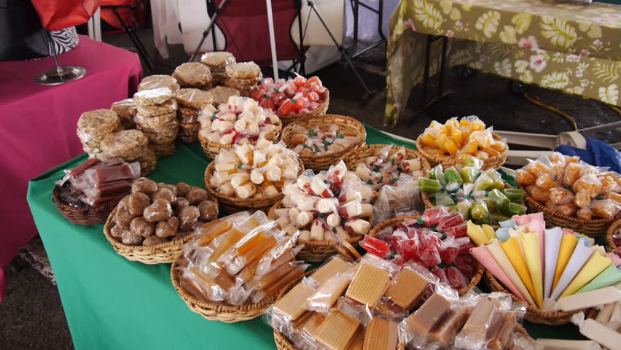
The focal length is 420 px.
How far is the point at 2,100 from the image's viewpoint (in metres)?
2.02

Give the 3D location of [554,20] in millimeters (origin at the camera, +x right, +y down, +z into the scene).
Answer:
(1487, -945, 2549)

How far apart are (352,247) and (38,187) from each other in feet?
4.17

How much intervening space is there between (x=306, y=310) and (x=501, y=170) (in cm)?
114

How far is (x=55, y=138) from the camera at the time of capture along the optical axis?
2225 mm

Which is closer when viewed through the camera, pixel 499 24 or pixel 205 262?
pixel 205 262

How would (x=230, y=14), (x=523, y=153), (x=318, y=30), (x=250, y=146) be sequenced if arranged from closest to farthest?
1. (x=250, y=146)
2. (x=523, y=153)
3. (x=230, y=14)
4. (x=318, y=30)

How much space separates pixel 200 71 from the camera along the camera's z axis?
1929 mm

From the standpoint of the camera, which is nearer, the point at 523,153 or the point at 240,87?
the point at 240,87

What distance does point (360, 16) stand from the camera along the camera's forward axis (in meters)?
5.24

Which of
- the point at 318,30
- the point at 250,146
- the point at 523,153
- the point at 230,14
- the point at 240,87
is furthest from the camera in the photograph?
the point at 318,30

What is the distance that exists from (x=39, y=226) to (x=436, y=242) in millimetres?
1446

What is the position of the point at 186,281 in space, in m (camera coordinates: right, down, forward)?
(-0.33, 0.28, 1.10)

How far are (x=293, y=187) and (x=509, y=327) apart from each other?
71cm

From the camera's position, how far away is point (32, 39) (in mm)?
2082

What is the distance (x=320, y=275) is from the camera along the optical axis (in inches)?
40.6

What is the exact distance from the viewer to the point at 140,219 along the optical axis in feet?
3.96

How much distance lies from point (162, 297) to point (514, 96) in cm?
414

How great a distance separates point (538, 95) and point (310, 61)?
237 centimetres

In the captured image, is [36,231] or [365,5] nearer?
[36,231]

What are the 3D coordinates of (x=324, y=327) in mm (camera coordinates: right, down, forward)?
(30, 326, 892)

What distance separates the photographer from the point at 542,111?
399 cm

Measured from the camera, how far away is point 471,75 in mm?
4621
